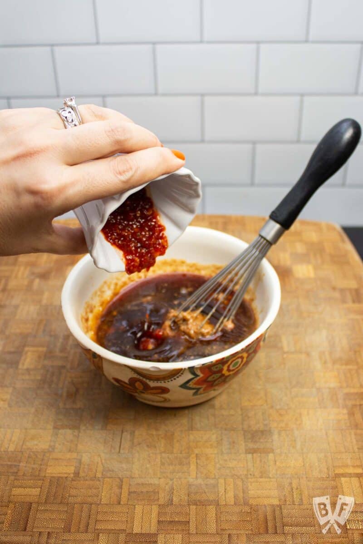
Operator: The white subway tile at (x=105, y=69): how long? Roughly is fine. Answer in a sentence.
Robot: That's around 13 centimetres.
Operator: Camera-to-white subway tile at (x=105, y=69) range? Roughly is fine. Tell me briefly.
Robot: Estimated at 113 centimetres.
